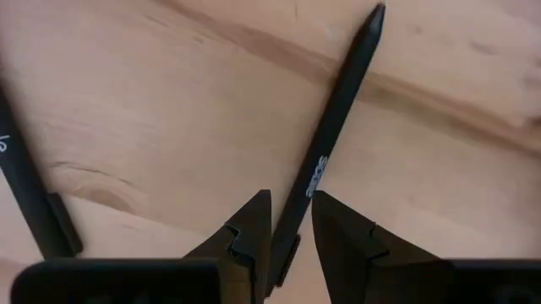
Pick the nearer of the spot at pixel (489, 77) and the spot at pixel (249, 203).
the spot at pixel (249, 203)
Between the spot at pixel (398, 14) and the spot at pixel (389, 218), which is further from where the shot was taken?
the spot at pixel (389, 218)
What is the distance between the camera and the spot at pixel (289, 222)? In mm, please.
approximately 125 mm
Guess how far the spot at pixel (532, 138) is from the lens. In mm, please.
approximately 124 mm
Quick one: depth of the spot at pixel (439, 146)? In mm, please.
approximately 123 mm
